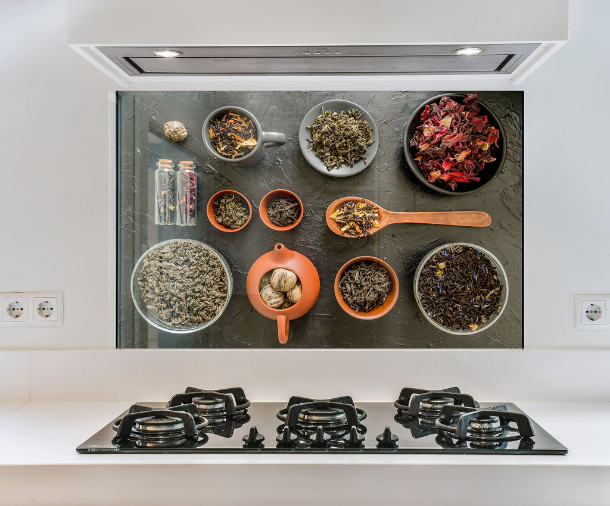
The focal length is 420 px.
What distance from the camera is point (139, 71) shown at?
1155 millimetres

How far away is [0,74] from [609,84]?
194 cm

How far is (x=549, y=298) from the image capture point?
1.32m

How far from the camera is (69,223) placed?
4.41 feet

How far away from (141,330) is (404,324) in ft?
2.78

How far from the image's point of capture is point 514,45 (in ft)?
3.21

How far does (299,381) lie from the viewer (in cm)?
131

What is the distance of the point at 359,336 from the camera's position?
133 centimetres

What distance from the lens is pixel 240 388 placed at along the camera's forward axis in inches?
48.9

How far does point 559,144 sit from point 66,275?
5.36 ft

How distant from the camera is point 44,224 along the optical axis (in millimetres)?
1345

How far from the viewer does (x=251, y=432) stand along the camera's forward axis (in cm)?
99

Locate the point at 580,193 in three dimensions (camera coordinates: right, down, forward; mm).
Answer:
(872, -190, 1314)

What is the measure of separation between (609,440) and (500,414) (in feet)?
0.94

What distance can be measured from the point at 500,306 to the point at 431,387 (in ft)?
1.07

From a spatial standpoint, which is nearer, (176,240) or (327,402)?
(327,402)

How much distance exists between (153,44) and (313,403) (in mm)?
968

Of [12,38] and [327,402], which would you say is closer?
[327,402]

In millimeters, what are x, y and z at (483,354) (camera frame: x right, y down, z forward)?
(558, 318, 1299)

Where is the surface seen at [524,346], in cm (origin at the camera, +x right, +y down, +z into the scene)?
(70, 30, 132)
